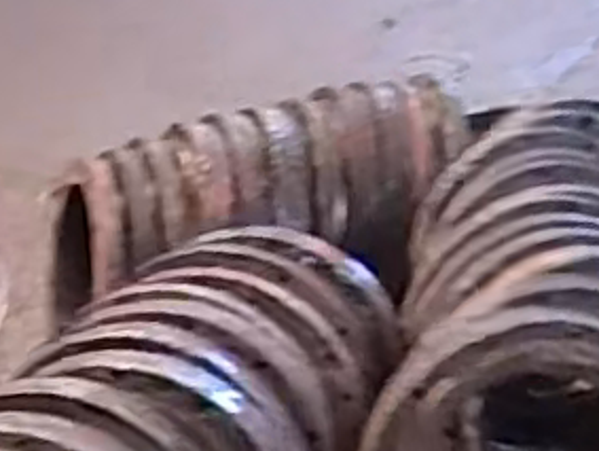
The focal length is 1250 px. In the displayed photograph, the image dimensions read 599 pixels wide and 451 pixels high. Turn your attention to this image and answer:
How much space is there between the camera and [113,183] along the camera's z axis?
111.2cm

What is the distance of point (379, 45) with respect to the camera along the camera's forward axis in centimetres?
202.3

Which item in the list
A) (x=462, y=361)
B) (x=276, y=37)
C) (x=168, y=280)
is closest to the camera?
(x=462, y=361)

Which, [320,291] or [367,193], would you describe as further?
[367,193]

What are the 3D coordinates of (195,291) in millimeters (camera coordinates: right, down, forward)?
(-76, 48, 920)

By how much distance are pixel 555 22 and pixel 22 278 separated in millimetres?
1027

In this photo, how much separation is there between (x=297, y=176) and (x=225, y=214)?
0.075m

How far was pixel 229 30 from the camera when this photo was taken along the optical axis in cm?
216.8

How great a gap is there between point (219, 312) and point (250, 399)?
92 millimetres

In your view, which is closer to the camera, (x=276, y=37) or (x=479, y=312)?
(x=479, y=312)

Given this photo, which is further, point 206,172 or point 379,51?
point 379,51

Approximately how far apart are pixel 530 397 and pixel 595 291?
23.5 centimetres

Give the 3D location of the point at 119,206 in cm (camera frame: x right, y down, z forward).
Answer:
(-15.7, -1.6, 110.8)

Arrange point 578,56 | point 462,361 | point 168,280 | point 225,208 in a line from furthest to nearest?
point 578,56, point 225,208, point 168,280, point 462,361

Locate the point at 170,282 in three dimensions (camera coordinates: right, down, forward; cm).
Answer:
(-9.5, 4.2, 93.0)

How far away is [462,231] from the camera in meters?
1.017

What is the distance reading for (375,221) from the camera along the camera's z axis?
1148 millimetres

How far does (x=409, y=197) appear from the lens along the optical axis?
114.8cm

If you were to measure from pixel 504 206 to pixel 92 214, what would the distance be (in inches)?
14.08

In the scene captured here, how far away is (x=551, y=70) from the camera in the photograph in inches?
71.67

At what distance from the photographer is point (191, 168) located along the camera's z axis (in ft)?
3.695

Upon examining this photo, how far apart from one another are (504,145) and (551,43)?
0.835 m

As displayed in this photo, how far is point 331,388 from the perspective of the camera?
890mm
